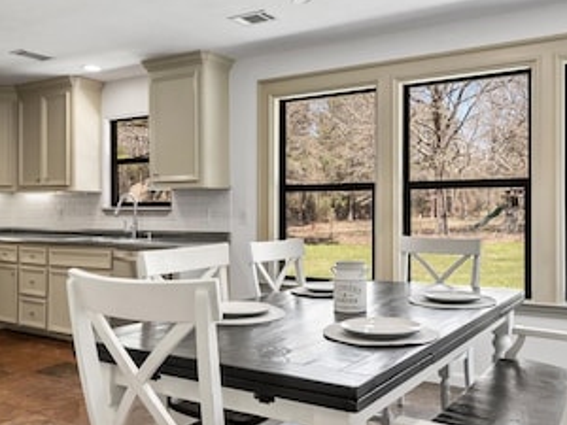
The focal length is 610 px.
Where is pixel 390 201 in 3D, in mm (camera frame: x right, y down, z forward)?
(743, -82, 4239)

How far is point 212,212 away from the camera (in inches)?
206

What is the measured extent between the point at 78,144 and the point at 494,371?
4.51m

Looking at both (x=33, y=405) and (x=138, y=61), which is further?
(x=138, y=61)

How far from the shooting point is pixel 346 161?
4.58m

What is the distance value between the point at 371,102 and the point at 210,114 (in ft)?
4.18

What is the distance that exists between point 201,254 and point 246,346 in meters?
0.94

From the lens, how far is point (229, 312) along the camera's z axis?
215 cm

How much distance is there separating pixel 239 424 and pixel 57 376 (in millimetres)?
2727

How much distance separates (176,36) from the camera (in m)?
4.39

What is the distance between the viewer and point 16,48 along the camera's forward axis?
15.4 feet

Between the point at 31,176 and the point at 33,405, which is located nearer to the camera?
the point at 33,405

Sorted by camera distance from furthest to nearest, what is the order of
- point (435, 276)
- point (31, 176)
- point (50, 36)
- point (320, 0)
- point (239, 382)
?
point (31, 176) > point (50, 36) > point (320, 0) > point (435, 276) > point (239, 382)

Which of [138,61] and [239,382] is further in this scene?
[138,61]

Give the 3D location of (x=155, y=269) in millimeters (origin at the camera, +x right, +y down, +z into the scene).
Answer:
(-483, 213, 2354)

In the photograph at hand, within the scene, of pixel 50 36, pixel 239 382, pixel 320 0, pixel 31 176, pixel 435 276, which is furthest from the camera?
pixel 31 176

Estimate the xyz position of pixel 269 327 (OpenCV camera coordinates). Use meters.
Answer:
(-0.04, 0.37, 2.02)

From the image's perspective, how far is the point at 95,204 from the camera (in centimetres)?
615

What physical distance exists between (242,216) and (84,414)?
2.03m

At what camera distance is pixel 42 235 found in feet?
21.0

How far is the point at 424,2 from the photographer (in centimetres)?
362

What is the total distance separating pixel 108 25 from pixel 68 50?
2.65 feet

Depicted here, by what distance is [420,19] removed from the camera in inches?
156
